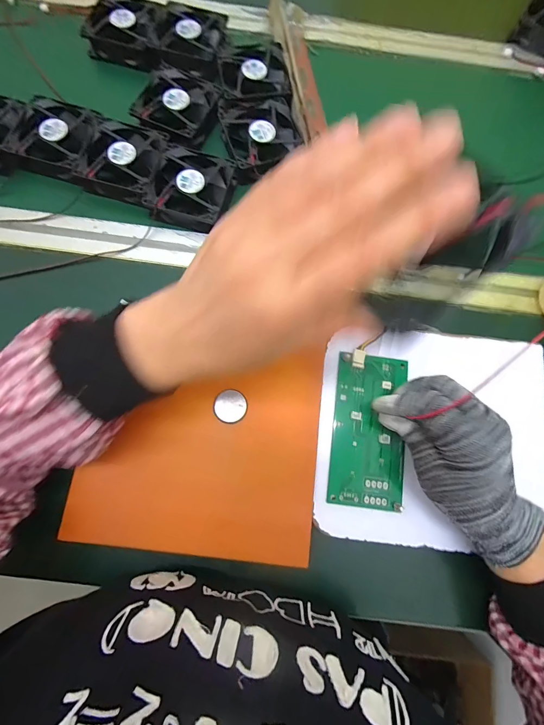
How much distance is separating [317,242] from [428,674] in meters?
1.032

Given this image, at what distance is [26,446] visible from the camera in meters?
0.186

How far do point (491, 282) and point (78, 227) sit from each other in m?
0.448

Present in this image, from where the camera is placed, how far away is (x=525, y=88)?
1.404 feet

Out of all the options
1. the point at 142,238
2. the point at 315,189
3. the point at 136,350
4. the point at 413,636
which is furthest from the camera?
the point at 413,636

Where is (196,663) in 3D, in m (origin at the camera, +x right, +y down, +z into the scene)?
(-0.042, 0.169, 0.180)

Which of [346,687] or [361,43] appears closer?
[346,687]

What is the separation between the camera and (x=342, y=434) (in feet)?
0.946

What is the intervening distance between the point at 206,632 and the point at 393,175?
26.3cm

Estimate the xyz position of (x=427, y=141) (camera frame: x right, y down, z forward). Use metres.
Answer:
(0.063, -0.089, 0.129)

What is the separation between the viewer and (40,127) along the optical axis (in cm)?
34.1

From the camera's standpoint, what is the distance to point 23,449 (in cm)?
18.5

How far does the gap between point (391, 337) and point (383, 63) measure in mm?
393

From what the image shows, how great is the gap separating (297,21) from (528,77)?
1.034 feet

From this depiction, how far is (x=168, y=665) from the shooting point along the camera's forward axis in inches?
6.88

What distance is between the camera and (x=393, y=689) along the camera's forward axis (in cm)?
19.7

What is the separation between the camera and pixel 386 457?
283 mm

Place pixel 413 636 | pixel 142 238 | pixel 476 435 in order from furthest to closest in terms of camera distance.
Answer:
pixel 413 636 > pixel 142 238 > pixel 476 435

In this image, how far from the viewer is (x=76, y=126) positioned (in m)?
0.348

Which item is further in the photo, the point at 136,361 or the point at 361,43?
the point at 361,43

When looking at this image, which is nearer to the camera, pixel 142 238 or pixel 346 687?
pixel 346 687

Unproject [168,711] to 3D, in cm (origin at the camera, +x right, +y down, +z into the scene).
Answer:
(-5.2, 17.4, 16.0)

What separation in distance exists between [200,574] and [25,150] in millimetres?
454
